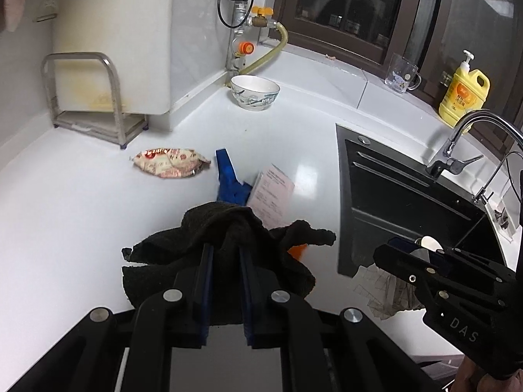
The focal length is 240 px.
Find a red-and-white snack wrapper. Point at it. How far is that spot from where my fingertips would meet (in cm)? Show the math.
Where the fingertips would meet: at (225, 252), depth ≈ 13.1 cm
Red-and-white snack wrapper: at (170, 162), depth ≈ 33.8 cm
Ahead = object depth - fingertip depth = 33.8 - 13.1 = 20.7 cm
Right of the fingertips ≈ -8.1 cm
Down from the fingertips ≈ -7.6 cm
Distance = √(ahead² + right² + down²) = √(20.7² + (-8.1)² + (-7.6)²) = 23.5 cm
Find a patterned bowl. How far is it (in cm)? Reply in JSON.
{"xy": [255, 92], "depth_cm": 47.4}
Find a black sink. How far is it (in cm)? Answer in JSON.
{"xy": [405, 202], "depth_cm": 40.5}
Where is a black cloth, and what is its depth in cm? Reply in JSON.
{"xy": [226, 233], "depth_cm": 12.3}
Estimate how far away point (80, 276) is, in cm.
21.6
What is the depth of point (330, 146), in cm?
47.1
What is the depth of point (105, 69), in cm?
29.1
